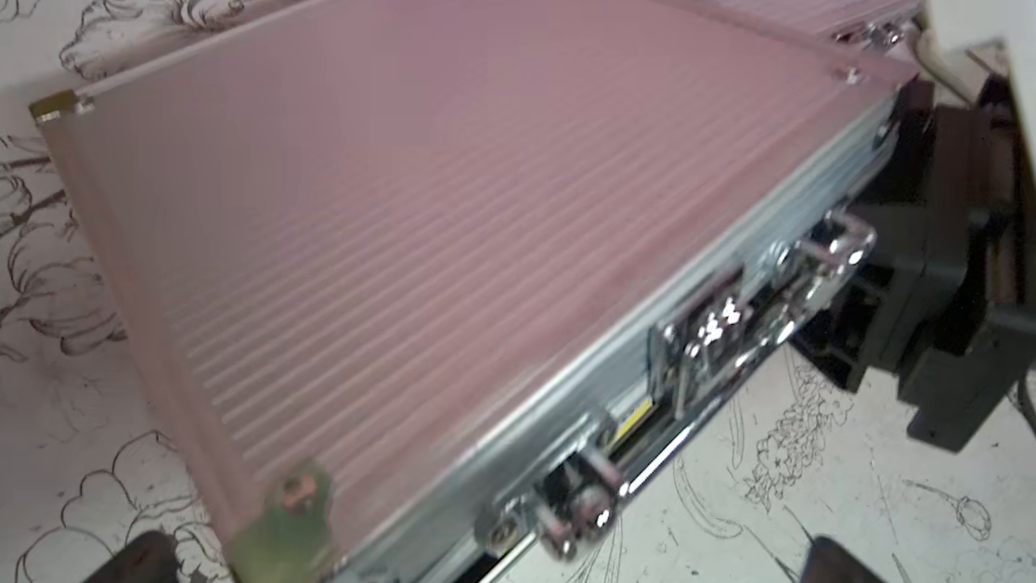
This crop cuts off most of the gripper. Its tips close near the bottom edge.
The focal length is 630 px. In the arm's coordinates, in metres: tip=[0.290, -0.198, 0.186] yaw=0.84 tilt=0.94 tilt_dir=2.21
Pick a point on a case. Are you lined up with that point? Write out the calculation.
Case: pixel (454, 211)
Where the gripper would land if lowered vertically: (452, 564)
Gap right in the image ≈ 0.001 m
Gap up in the image ≈ 0.076 m
Image right, in the arm's axes = (cos(yaw), sin(yaw)) = (cos(0.84), sin(0.84)) = (0.667, 0.745)
Image up, in the arm's axes = (-sin(yaw), cos(yaw)) = (-0.745, 0.667)
Move = gap right * image right + gap up * image up = 0.001 * (0.667, 0.745) + 0.076 * (-0.745, 0.667) = (-0.056, 0.051) m
Target = tip + move = (0.290, -0.198) + (-0.056, 0.051) = (0.234, -0.147) m
Length of the move = sqrt((-0.056)^2 + 0.051^2) = 0.076 m
Lined up (within 0.02 m)? 0.076 >= 0.02, so no
